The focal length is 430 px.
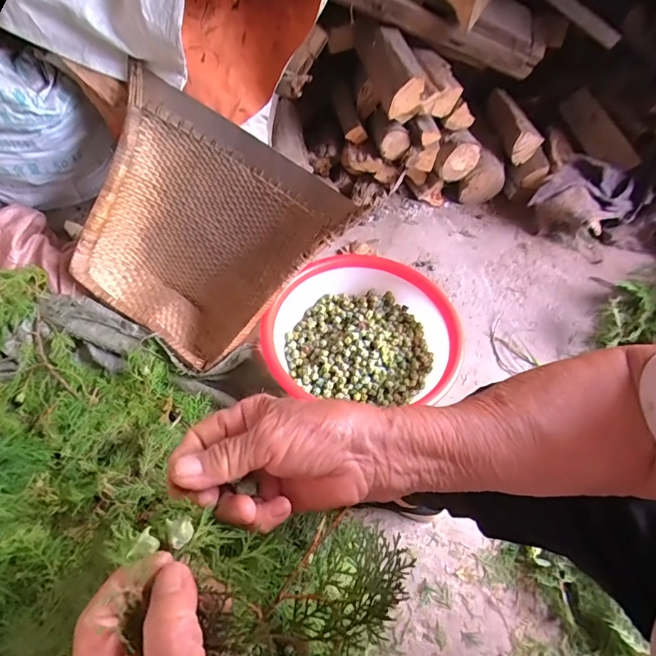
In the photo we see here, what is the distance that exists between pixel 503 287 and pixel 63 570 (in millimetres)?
950

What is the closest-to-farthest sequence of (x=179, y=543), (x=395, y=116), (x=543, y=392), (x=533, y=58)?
(x=179, y=543) → (x=543, y=392) → (x=395, y=116) → (x=533, y=58)

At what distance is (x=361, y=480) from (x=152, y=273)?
0.79m

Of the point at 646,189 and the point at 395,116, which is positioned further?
the point at 646,189

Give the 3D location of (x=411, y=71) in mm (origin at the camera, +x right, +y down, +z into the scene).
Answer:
(165, -510, 847)

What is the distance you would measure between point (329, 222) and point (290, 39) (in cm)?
34.4

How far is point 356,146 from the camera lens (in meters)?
1.00

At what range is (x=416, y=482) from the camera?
25.1 cm

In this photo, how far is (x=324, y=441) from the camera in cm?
23.4

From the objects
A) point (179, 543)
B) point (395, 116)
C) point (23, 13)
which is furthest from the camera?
point (395, 116)

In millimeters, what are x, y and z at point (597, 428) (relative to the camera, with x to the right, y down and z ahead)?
(163, 60, 257)

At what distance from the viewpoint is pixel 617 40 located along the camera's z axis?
3.917 ft

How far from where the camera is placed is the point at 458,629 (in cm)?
61.1

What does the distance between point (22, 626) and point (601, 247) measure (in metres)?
1.29

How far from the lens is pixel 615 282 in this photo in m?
1.00

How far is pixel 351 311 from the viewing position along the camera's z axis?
2.856ft

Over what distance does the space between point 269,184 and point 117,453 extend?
0.53 meters

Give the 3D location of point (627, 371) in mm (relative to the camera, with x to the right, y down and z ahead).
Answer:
(189, 28, 268)

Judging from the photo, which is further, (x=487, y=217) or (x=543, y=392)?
(x=487, y=217)

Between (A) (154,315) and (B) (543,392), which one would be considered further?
(A) (154,315)

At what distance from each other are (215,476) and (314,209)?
1.944ft

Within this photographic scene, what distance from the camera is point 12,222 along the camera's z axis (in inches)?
33.46

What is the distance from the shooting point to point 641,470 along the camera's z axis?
269 millimetres
